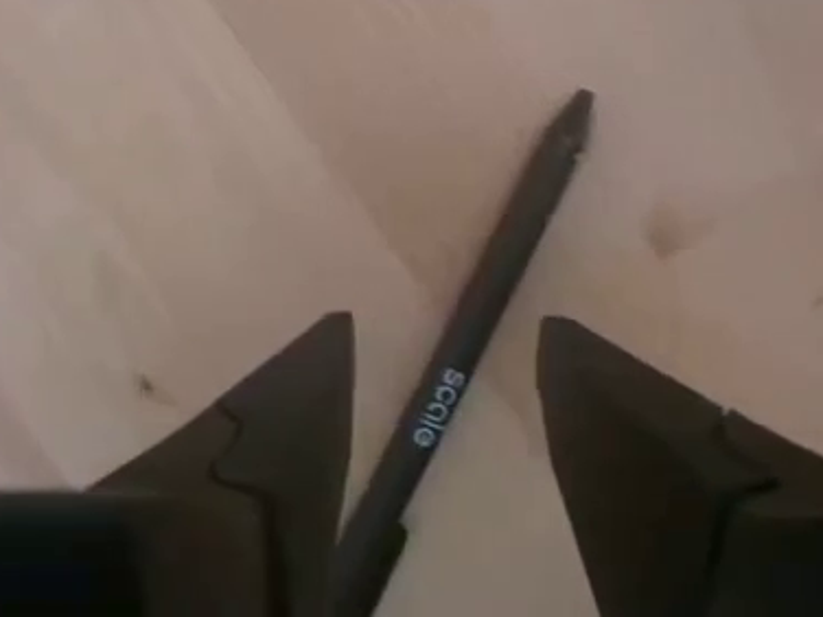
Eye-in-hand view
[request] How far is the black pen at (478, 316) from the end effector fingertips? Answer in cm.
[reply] The black pen at (478, 316) is 4.8 centimeters away.
